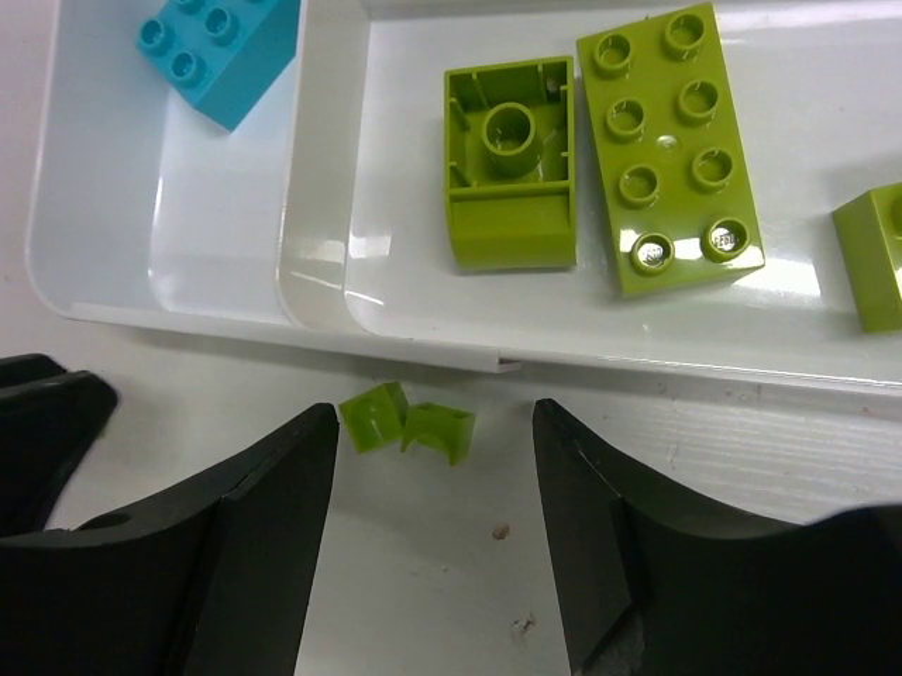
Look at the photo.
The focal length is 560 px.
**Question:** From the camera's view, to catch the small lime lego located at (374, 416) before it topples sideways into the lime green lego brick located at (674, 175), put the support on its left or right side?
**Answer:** right

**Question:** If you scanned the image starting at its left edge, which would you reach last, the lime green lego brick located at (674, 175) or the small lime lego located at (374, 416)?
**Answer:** the lime green lego brick

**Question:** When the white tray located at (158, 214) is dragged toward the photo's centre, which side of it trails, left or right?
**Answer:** left

